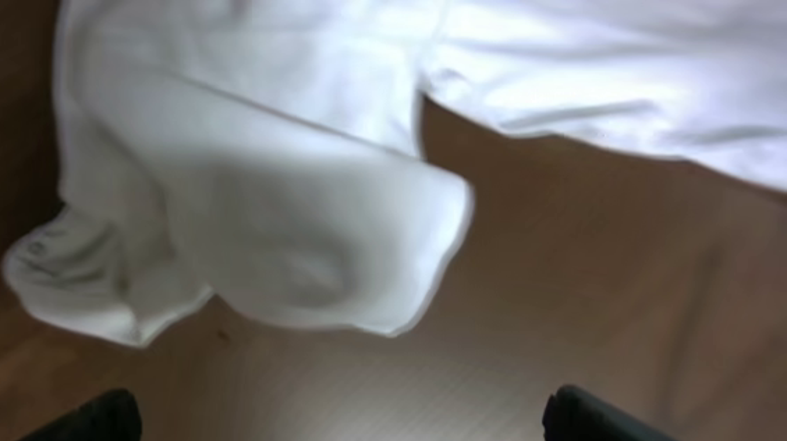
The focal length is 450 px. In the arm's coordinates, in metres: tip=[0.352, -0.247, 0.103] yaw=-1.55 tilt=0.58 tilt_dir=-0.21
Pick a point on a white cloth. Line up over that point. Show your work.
White cloth: at (166, 237)
Spot straight below the gripper: (306, 349)
Error right in the picture ~ -0.062 m
Error up in the picture ~ 0.048 m
Picture right, in the arm's axes = (cos(yaw), sin(yaw)) = (cos(-1.55), sin(-1.55)) = (0.021, -1.000)
Picture up, in the arm's axes = (-sin(yaw), cos(yaw)) = (1.000, 0.021)
Move = error right * picture right + error up * picture up = -0.062 * (0.021, -1.000) + 0.048 * (1.000, 0.021) = (0.047, 0.063) m
Goal = tip + move = (0.352, -0.247) + (0.047, 0.063) = (0.399, -0.184) m
Distance to move = sqrt(0.047**2 + 0.063**2) = 0.079 m
Lined up to begin with (within 0.02 m)? 0.079 >= 0.02, so no
